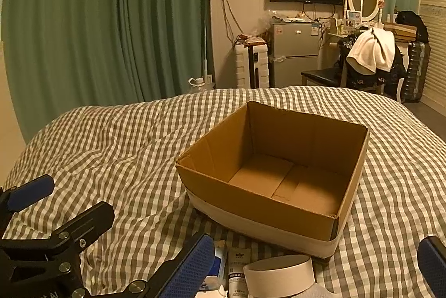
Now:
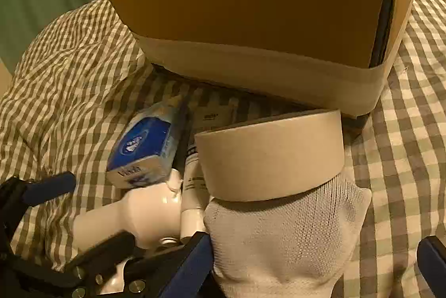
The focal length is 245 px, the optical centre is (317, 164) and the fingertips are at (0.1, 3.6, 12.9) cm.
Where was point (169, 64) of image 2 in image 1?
[210, 215]
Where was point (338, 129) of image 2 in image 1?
[311, 269]
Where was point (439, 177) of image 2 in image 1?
[369, 284]
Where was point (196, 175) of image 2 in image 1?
[238, 288]
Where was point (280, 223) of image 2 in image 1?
out of view
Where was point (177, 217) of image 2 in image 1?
out of view
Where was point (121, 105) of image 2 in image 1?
[174, 233]
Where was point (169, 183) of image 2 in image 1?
[220, 291]
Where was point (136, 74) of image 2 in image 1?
[181, 211]
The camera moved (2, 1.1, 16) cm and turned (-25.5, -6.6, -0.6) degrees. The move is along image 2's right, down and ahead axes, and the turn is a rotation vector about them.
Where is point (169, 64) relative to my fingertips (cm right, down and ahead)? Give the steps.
Same point in image 1: (210, 215)
Lens distortion: too large to triangulate
Estimated depth ≈ 16.2 cm
Right of the camera ≈ -12.2 cm
Down from the camera ≈ -8.2 cm
Offset = (right, down, depth) - fingertips = (-12.2, -8.2, 16.2) - (0.1, 3.6, 12.9) = (-12.3, -11.8, 3.3) cm
If I closed now, would that point be between the fingertips? no
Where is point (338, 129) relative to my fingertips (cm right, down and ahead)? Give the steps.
Same point in image 1: (311, 269)
Lens distortion: too large to triangulate
Estimated depth ≈ 11.3 cm
Right of the camera = (x - centre x) × depth / focal length = (338 - 317) × 11.3 / 245 = 1.0 cm
Down from the camera = (y - centre y) × depth / focal length = (129 - 164) × 11.3 / 245 = -1.6 cm
Offset = (right, down, depth) - fingertips = (1.0, -1.6, 11.3) - (0.1, 3.6, 12.9) = (0.9, -5.2, -1.6) cm
If I closed now, would that point be between the fingertips? no
